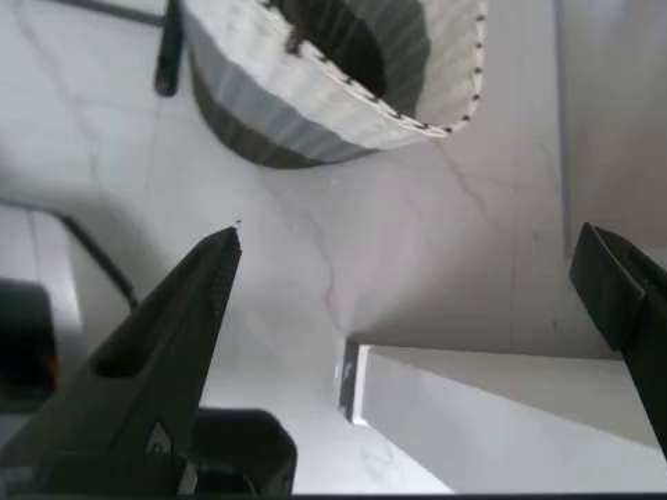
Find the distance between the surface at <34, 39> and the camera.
~82.6 cm
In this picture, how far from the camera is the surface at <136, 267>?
~84.2 cm
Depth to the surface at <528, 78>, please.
~110.2 cm
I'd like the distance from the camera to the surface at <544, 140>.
~109.9 cm
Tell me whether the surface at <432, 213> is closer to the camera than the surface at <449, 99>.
No
